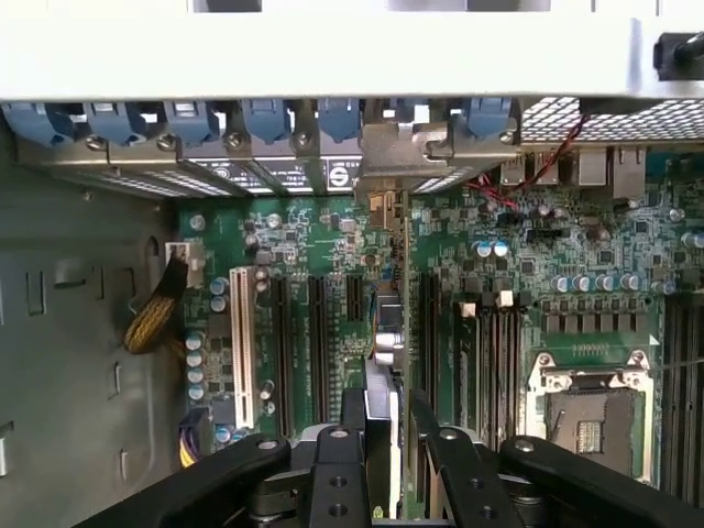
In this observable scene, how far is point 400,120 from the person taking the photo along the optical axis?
12.9cm

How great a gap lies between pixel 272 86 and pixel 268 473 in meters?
0.082

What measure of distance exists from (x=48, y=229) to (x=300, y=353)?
0.137 meters

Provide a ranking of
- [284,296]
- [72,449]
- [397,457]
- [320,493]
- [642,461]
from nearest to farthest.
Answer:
[320,493] → [397,457] → [72,449] → [284,296] → [642,461]

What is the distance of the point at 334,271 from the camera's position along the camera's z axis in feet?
0.790

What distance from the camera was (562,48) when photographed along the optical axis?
8.7 cm

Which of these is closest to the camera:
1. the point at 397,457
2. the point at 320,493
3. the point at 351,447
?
the point at 320,493

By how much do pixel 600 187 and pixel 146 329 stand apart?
0.735ft

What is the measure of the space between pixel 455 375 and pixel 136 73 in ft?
0.705

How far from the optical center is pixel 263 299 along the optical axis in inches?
9.42

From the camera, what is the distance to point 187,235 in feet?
0.778

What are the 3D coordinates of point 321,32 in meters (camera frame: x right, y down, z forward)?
(-0.006, -0.047, 0.085)

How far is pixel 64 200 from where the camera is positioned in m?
0.149

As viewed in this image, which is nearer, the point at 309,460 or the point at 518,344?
the point at 309,460

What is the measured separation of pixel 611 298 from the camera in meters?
0.247

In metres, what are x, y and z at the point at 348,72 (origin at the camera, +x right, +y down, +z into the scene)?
(-0.001, -0.039, 0.086)

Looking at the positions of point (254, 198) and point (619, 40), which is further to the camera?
point (254, 198)

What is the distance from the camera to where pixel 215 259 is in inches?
9.38

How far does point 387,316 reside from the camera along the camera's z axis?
146 millimetres

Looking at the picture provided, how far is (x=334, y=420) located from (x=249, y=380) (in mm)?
55

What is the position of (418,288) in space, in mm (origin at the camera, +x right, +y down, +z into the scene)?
(37, 11, 241)

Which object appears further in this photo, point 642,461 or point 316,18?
point 642,461
